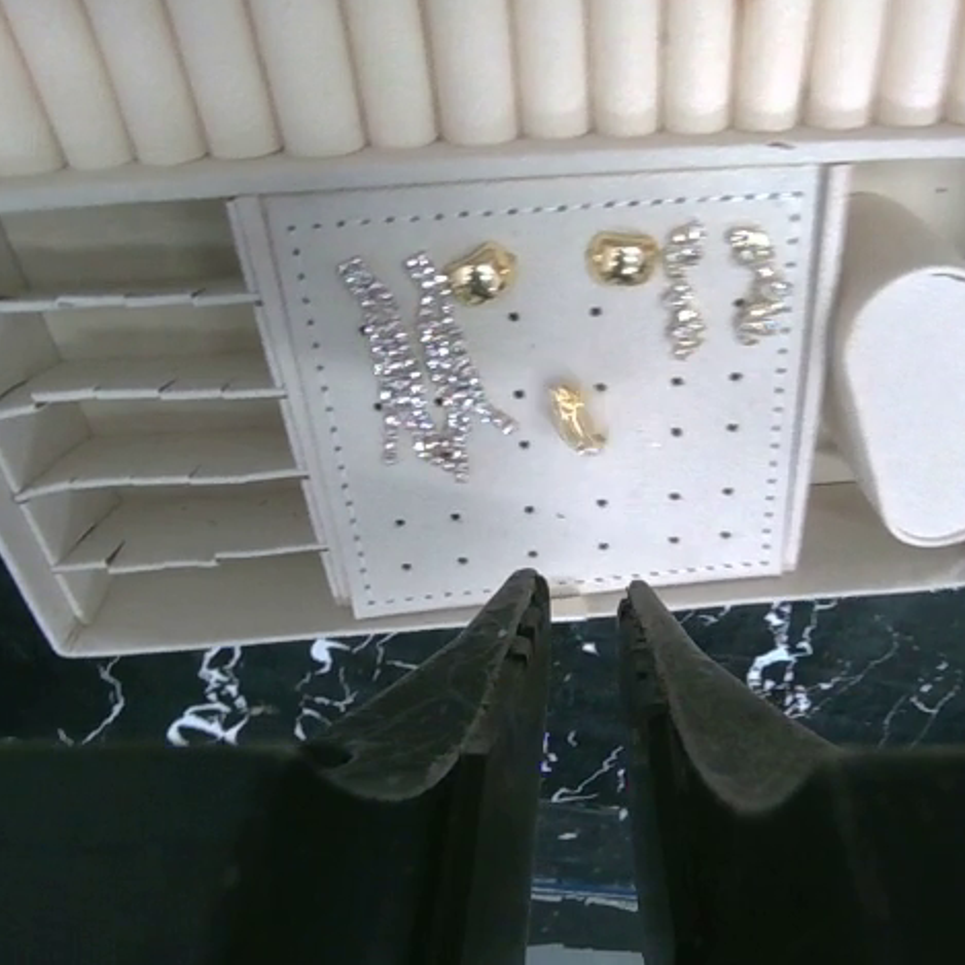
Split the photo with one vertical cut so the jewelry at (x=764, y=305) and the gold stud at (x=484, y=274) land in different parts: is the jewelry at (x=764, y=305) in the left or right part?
right
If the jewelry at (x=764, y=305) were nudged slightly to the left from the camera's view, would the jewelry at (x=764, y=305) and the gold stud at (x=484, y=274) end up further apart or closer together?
closer together
